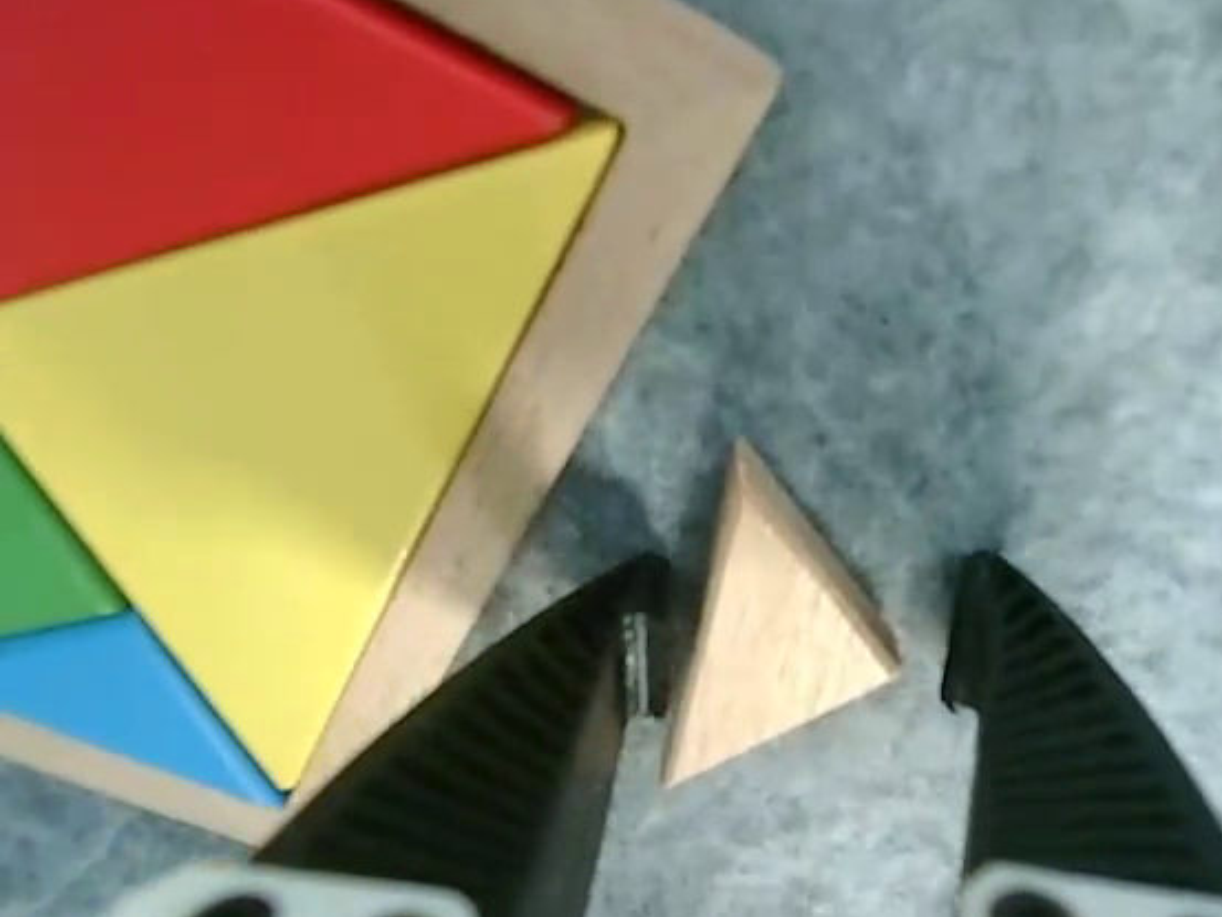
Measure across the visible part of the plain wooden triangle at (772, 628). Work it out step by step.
Physical size ≈ 2.4 cm
Endpoints: (702, 612), (898, 659)
Size in the image = √((898 - 702)² + (659 - 612)²) = 202 px
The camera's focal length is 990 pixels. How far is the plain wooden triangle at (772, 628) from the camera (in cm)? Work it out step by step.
Distance from the camera = focal length × physical size / size in the image = 990 × 2.4 / 202 = 11.8 cm
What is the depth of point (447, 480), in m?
0.103
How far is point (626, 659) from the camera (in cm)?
11.0
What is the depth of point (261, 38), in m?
0.081
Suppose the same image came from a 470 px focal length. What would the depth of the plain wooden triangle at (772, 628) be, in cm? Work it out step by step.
Distance from the camera = focal length × physical size / size in the image = 470 × 2.4 / 202 = 5.6 cm
